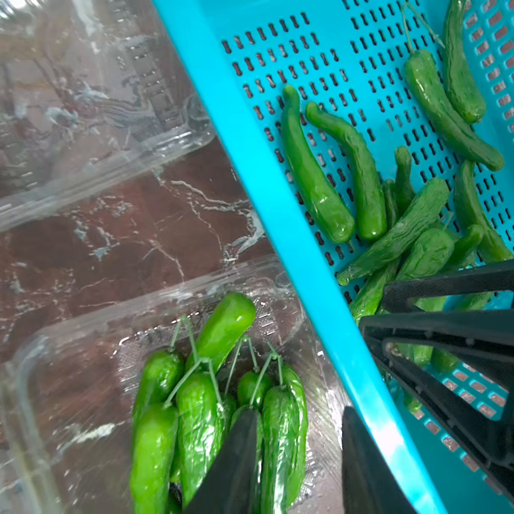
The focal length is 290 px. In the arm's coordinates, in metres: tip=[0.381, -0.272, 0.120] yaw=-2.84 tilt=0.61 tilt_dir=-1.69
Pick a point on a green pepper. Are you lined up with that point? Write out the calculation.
Green pepper: at (327, 209)
Going straight down, the gripper lands at: (254, 349)
Offset right in the picture ≈ 0.043 m
Offset up in the picture ≈ 0.086 m
Picture right, in the arm's axes = (cos(yaw), sin(yaw)) = (cos(-2.84), sin(-2.84)) = (-0.955, -0.297)
Picture up, in the arm's axes = (-sin(yaw), cos(yaw)) = (0.297, -0.955)
Move = offset right × picture right + offset up × picture up = 0.043 × (-0.955, -0.297) + 0.086 × (0.297, -0.955) = (-0.016, -0.095) m
Goal = tip + move = (0.381, -0.272) + (-0.016, -0.095) = (0.365, -0.367) m
Distance to move = √((-0.016)² + (-0.095)²) = 0.096 m
Lined up (within 0.02 m)? 0.096 ≥ 0.02, so no
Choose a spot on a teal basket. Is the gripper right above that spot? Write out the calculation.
Teal basket: at (330, 47)
Going straight down, the gripper lands at: (254, 349)
Offset right in the picture ≈ 0.053 m
Offset up in the picture ≈ 0.203 m
Picture right, in the arm's axes = (cos(yaw), sin(yaw)) = (cos(-2.84), sin(-2.84)) = (-0.955, -0.297)
Picture up, in the arm's axes = (-sin(yaw), cos(yaw)) = (0.297, -0.955)
Move = offset right × picture right + offset up × picture up = 0.053 × (-0.955, -0.297) + 0.203 × (0.297, -0.955) = (0.010, -0.210) m
Goal = tip + move = (0.381, -0.272) + (0.010, -0.210) = (0.391, -0.482) m
Distance to move = √(0.010² + (-0.210)²) = 0.210 m
Lined up (within 0.02 m)? 0.210 ≥ 0.02, so no
